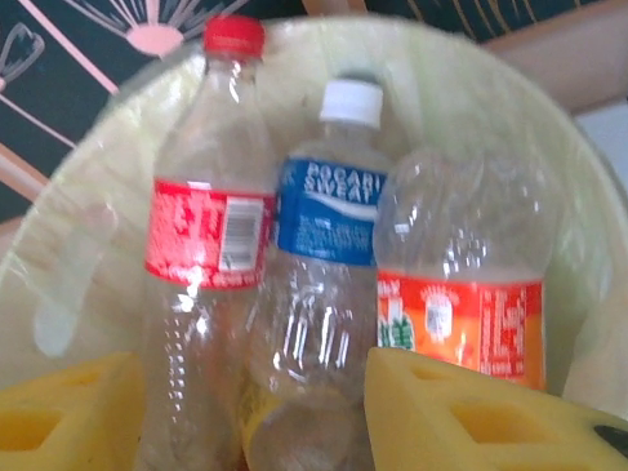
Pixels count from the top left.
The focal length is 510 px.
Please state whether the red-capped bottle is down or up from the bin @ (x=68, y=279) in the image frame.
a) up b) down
a
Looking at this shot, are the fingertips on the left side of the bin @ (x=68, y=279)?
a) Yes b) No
b
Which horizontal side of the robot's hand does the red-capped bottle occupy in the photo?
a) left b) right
a
